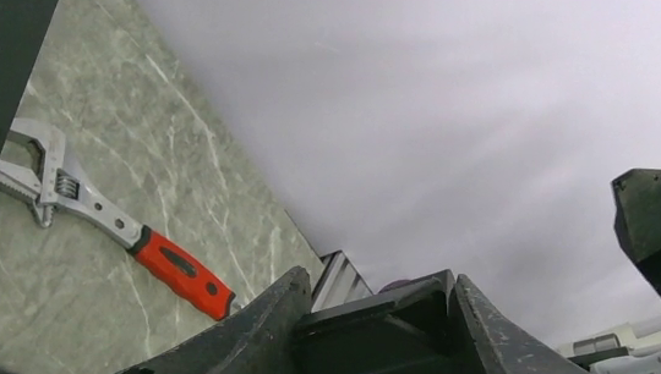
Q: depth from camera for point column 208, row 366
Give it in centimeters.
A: Approximately 8.0 cm.
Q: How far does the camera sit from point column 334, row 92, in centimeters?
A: Approximately 61.7 cm.
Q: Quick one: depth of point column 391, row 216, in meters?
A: About 0.674 m.
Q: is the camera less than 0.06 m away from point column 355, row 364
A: nope
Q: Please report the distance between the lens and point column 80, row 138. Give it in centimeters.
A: It's 46.4 cm away.
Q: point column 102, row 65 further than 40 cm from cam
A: yep
